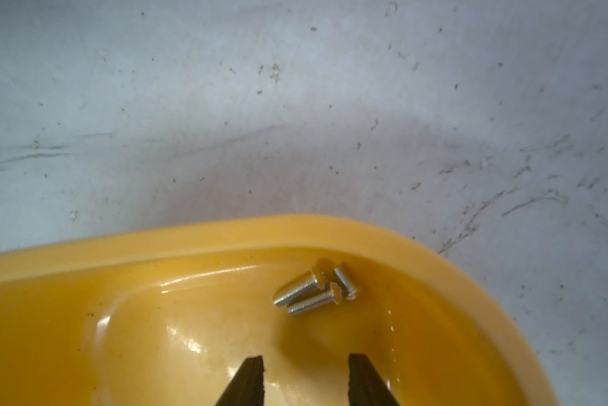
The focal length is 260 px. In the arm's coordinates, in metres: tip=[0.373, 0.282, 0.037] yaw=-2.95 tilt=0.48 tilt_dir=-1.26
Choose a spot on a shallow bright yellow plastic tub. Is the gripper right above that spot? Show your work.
Shallow bright yellow plastic tub: pixel (100, 337)
Spot straight below the gripper: (306, 349)
Gap right in the picture ~ -0.094 m
Gap up in the picture ~ 0.002 m
Picture right, in the arm's axes = (cos(yaw), sin(yaw)) = (cos(-2.95), sin(-2.95)) = (-0.982, -0.190)
Picture up, in the arm's axes = (-sin(yaw), cos(yaw)) = (0.190, -0.982)
Move = gap right * picture right + gap up * picture up = -0.094 * (-0.982, -0.190) + 0.002 * (0.190, -0.982) = (0.093, 0.016) m
Target = tip + move = (0.373, 0.282) + (0.093, 0.016) = (0.466, 0.298) m
Distance to move = sqrt(0.093**2 + 0.016**2) = 0.094 m
Lined up (within 0.02 m)? 0.094 >= 0.02, so no
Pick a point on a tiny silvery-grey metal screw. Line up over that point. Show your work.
Tiny silvery-grey metal screw: pixel (331, 296)
Spot straight below the gripper: (306, 349)
Gap right in the picture ~ 0.010 m
Gap up in the picture ~ 0.022 m
Picture right, in the arm's axes = (cos(yaw), sin(yaw)) = (cos(-2.95), sin(-2.95)) = (-0.982, -0.190)
Picture up, in the arm's axes = (-sin(yaw), cos(yaw)) = (0.190, -0.982)
Move = gap right * picture right + gap up * picture up = 0.010 * (-0.982, -0.190) + 0.022 * (0.190, -0.982) = (-0.006, -0.024) m
Target = tip + move = (0.373, 0.282) + (-0.006, -0.024) = (0.367, 0.258) m
Distance to move = sqrt((-0.006)**2 + (-0.024)**2) = 0.025 m
Already lined up (within 0.02 m)? 0.025 >= 0.02, so no
